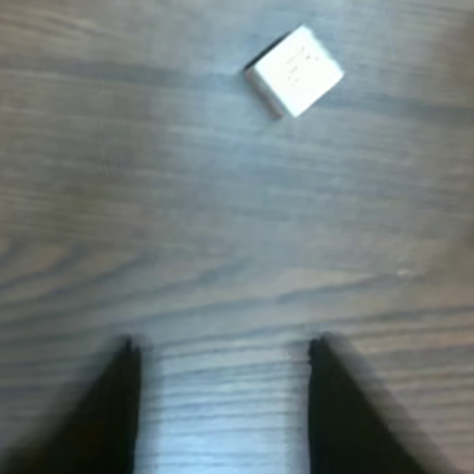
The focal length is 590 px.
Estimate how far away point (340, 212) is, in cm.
30.3
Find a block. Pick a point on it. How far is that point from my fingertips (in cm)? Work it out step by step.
Where the fingertips would meet: pixel (209, 366), depth ≈ 9.5 cm
Block: pixel (296, 72), depth ≈ 26.6 cm
Ahead = object depth − fingertip depth = 26.6 − 9.5 = 17.1 cm
Right of the fingertips ≈ 3.7 cm
Down from the fingertips ≈ -7.2 cm
Straight-line distance = √(ahead² + right² + down²) = √(17.1² + 3.7² + (-7.2)²) = 18.9 cm
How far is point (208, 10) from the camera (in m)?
0.292
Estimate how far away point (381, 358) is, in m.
0.309
